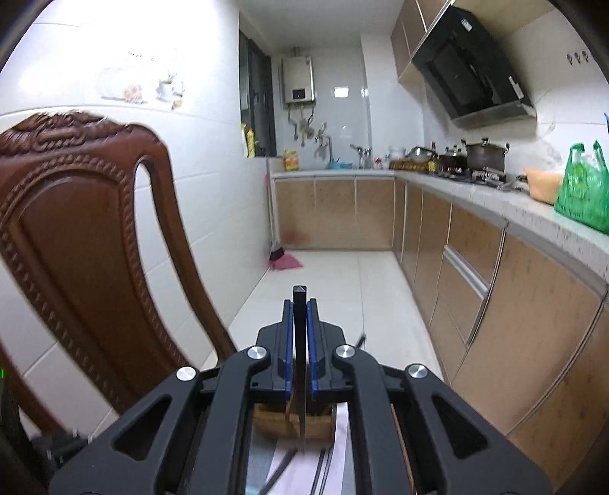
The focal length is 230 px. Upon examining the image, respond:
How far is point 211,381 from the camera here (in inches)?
2.63

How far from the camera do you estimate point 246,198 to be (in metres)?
1.59

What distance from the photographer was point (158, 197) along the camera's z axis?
34.2cm

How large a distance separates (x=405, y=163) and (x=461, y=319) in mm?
1479

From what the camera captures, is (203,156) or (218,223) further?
(218,223)

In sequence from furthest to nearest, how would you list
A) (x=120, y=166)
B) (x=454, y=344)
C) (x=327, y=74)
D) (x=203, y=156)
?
(x=327, y=74)
(x=203, y=156)
(x=454, y=344)
(x=120, y=166)

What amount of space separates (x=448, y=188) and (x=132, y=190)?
1.05 m

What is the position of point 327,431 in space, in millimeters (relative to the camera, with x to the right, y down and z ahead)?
(41, 297, 291)

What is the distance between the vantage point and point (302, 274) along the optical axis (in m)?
1.92

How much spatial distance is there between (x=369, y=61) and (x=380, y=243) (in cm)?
186.9

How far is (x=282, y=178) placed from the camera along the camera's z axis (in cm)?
215.2

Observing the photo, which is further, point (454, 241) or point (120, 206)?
point (454, 241)

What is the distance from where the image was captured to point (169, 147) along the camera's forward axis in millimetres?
794

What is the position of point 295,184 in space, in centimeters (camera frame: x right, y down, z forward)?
(-5.6, -59.5, 214.9)

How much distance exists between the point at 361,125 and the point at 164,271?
2.32m

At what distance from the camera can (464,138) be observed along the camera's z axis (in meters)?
1.38

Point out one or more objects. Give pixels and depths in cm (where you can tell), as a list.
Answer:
- holder [289,419]: 28.0 cm
- green bag [582,190]

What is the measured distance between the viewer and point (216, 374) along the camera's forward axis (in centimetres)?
7.1
